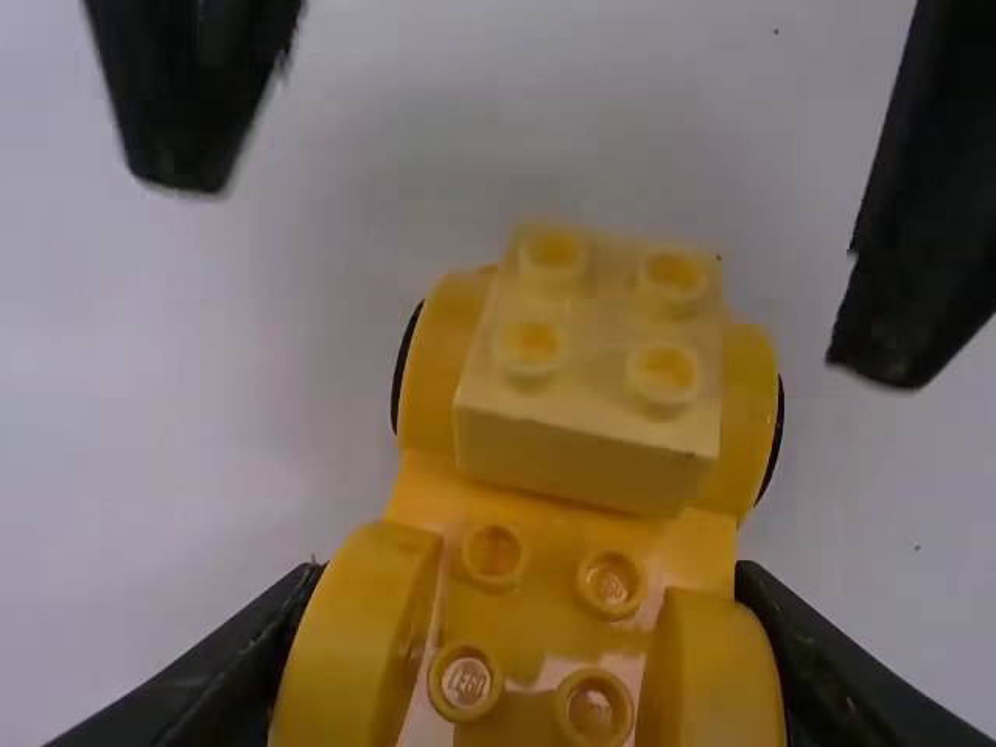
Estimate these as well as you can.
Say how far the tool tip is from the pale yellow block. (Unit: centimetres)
4.2
